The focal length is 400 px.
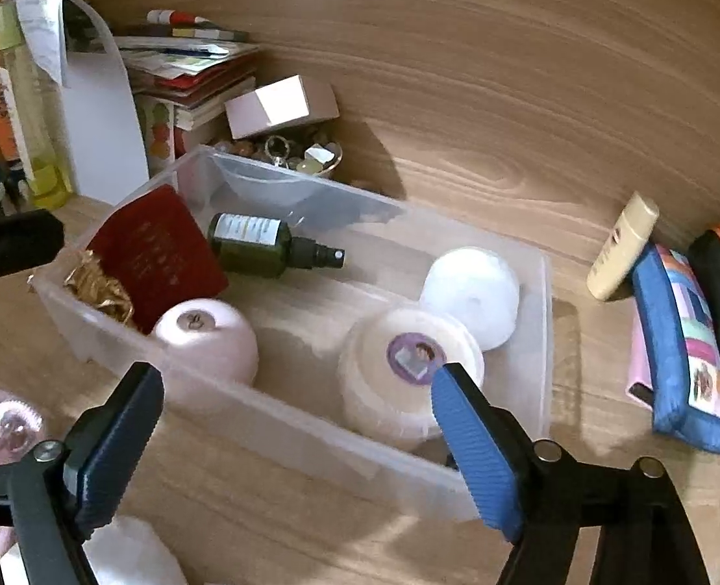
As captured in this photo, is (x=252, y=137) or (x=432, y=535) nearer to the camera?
(x=432, y=535)

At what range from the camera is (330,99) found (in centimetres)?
31.9

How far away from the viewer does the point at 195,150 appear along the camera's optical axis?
0.26m

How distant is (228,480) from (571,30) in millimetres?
382

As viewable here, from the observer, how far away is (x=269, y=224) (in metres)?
0.26

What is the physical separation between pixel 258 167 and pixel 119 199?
159mm

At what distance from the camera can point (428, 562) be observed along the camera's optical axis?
17.3cm

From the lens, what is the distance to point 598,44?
0.23m

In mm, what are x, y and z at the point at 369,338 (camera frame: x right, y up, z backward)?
(5, -21, -183)

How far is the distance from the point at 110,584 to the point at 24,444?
0.334 feet

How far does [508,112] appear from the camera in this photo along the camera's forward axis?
296 millimetres

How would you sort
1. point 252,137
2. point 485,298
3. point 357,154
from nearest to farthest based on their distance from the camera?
point 485,298 < point 252,137 < point 357,154

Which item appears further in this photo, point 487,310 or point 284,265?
point 284,265

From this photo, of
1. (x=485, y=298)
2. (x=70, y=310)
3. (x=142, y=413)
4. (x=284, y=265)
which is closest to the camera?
(x=142, y=413)

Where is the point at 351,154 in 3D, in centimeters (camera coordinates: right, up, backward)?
(-0.6, 12.9, -36.4)

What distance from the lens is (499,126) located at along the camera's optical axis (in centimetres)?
30.7

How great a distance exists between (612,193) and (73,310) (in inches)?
16.19

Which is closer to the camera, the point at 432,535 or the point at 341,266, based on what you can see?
the point at 432,535

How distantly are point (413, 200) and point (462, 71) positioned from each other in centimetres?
13.3

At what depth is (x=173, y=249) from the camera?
226 mm

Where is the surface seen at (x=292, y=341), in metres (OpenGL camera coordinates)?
(-0.043, -0.032, -0.255)

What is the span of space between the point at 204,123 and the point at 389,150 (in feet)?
0.55

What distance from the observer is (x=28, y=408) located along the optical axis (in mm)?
159
